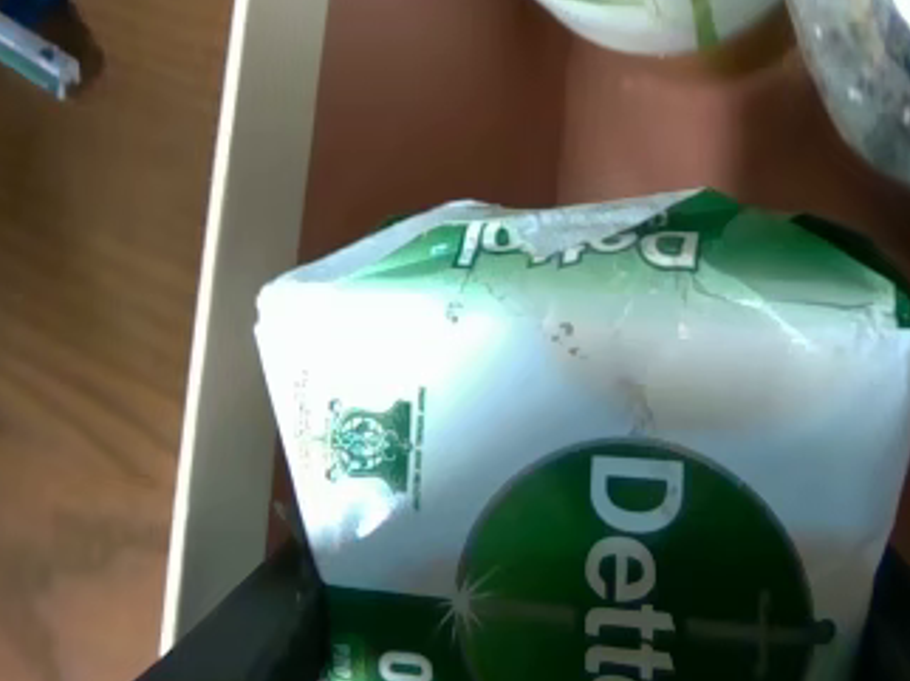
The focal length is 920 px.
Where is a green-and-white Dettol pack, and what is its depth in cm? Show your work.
Pixel: (597, 391)
Endpoints: (295, 480), (900, 480)
Apparent size = 900 - 295 = 605 px
Physical size ≈ 4.8 cm
Distance = focal length × physical size / apparent size = 920 × 4.8 / 605 = 7.3 cm
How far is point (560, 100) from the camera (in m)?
0.18
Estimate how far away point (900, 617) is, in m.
0.07
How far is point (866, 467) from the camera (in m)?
0.07
